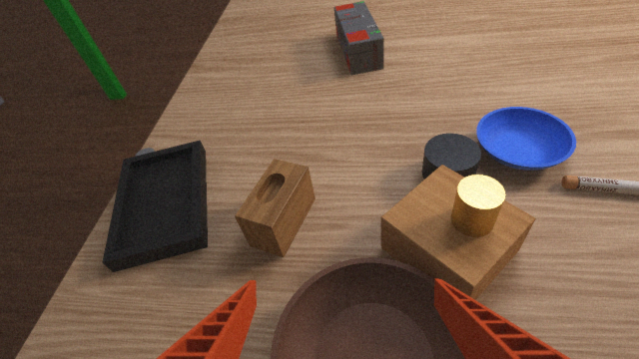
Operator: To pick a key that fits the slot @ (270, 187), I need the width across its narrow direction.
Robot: 1.6 cm
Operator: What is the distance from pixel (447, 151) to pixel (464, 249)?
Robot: 10.6 cm
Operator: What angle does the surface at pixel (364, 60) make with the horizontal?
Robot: 90°
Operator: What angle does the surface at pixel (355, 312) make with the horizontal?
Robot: 0°
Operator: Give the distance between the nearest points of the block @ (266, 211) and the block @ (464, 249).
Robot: 7.1 cm
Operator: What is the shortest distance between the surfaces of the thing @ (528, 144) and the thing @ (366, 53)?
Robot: 15.2 cm
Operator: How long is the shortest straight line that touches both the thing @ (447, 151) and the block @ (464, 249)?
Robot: 0.8 cm
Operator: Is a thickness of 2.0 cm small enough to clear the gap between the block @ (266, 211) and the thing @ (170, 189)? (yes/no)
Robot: yes
